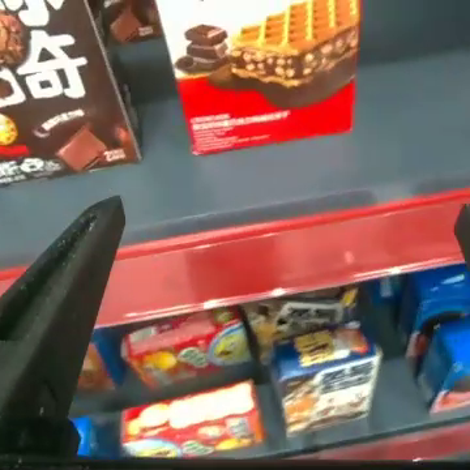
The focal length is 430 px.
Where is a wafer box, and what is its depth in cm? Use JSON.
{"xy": [263, 54], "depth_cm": 21.9}
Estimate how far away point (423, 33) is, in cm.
34.8
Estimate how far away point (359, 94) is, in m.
0.292
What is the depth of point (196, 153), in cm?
25.9
